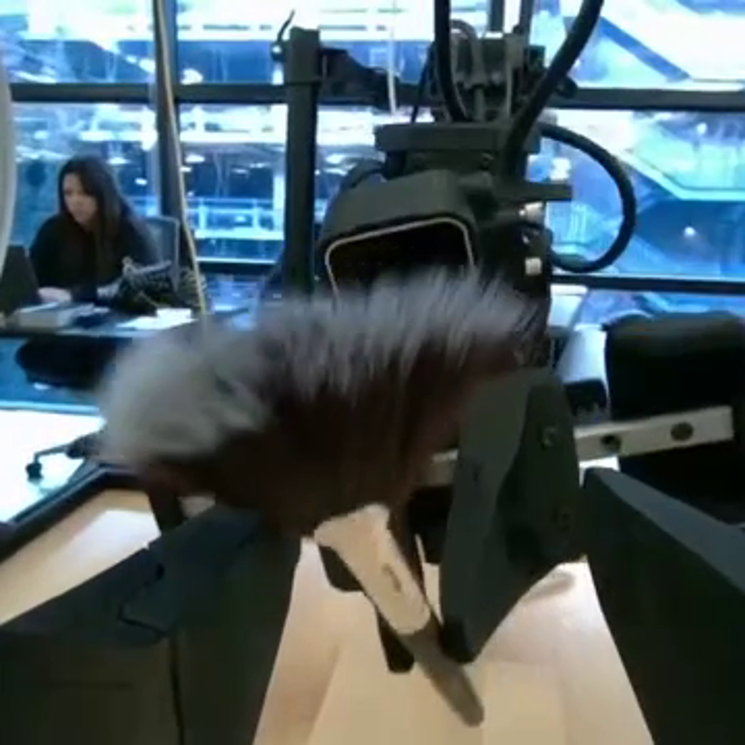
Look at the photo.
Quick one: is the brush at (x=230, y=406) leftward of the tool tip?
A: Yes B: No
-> A: Yes
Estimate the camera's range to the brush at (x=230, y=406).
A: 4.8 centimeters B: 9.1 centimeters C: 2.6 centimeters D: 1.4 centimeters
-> B: 9.1 centimeters
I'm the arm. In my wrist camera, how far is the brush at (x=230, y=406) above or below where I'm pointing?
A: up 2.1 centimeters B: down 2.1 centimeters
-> A: up 2.1 centimeters
